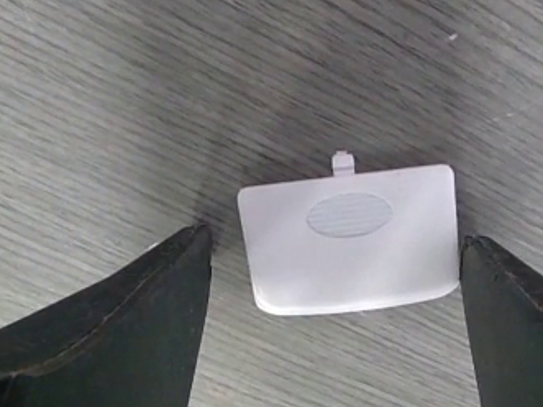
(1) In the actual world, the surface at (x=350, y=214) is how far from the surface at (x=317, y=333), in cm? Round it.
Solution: Around 4 centimetres.
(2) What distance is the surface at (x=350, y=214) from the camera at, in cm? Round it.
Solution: The surface at (x=350, y=214) sits about 14 centimetres away.
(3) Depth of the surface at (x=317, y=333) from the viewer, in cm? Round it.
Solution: 17 centimetres.
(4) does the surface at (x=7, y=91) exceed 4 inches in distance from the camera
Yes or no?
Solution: Yes.
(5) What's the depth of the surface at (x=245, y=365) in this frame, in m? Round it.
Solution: It's about 0.17 metres away.
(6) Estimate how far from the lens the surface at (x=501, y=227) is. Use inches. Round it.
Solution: Somewhere near 6 inches.
